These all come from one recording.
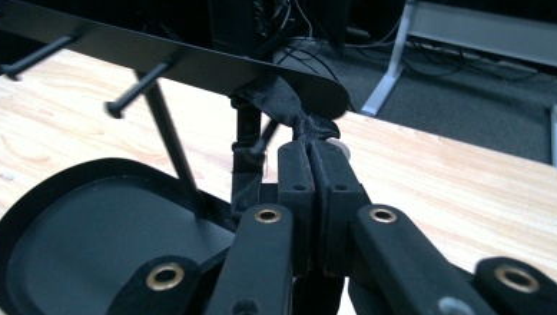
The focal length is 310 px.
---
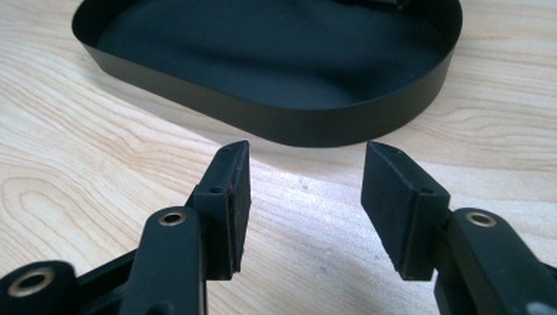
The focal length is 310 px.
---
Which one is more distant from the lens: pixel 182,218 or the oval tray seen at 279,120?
The oval tray seen at 279,120
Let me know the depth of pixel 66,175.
7.4 in
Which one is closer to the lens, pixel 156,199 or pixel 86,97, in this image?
Pixel 156,199
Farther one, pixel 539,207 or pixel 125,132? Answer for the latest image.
Pixel 125,132
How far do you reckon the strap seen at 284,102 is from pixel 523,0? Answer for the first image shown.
70.7 in
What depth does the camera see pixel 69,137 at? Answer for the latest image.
8.2 in
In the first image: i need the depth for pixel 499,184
12.6 in
